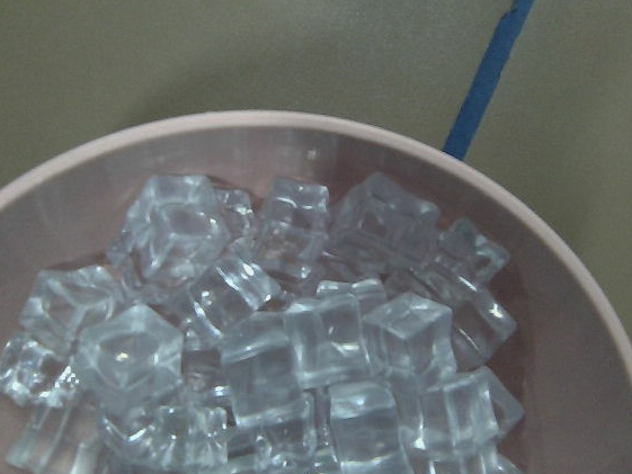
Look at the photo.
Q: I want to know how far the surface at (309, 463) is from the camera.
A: 163 mm
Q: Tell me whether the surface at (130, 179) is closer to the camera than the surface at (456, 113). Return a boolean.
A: true
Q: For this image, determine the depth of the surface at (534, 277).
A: 142 mm
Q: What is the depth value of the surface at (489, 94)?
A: 215 mm
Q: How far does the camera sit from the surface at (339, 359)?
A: 162 mm
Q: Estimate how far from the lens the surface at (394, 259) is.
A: 160 mm
